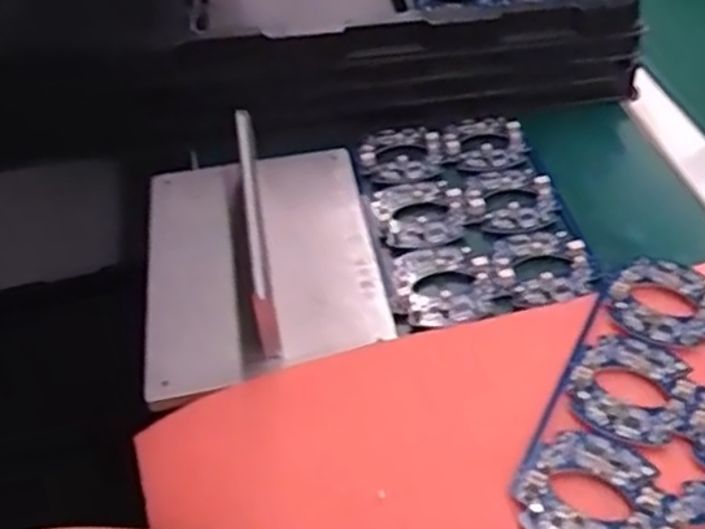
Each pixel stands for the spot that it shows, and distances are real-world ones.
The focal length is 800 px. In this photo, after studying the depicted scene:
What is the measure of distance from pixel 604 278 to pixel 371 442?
0.185m

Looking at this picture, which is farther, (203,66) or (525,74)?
(525,74)

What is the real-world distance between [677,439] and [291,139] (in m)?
0.361

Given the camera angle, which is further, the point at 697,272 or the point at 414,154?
the point at 414,154

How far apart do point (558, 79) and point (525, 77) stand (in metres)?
0.029

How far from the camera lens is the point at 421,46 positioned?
1.936 feet

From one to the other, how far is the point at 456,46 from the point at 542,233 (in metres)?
0.165

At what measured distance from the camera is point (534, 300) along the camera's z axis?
485 mm

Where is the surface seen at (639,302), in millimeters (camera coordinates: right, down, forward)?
(171, 23, 465)

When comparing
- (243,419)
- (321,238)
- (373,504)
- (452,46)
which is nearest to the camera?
(373,504)

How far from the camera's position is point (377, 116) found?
62.4 cm

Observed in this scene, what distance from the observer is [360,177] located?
58.6 cm

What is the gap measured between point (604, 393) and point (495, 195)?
185 mm

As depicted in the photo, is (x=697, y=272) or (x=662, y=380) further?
(x=697, y=272)

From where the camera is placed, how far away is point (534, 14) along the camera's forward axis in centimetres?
58.6

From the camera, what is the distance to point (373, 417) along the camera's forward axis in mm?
429

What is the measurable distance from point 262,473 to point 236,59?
0.940 ft

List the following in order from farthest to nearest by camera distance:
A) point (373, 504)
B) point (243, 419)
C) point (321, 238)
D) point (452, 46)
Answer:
point (452, 46) > point (321, 238) > point (243, 419) > point (373, 504)

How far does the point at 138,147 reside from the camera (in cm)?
63.1

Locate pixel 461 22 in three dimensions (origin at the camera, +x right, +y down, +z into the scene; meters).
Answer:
(0.082, -0.182, 0.587)

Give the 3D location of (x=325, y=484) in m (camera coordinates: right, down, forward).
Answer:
(-0.012, 0.108, 0.414)

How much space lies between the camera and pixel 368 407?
0.433 metres

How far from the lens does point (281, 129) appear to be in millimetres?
616
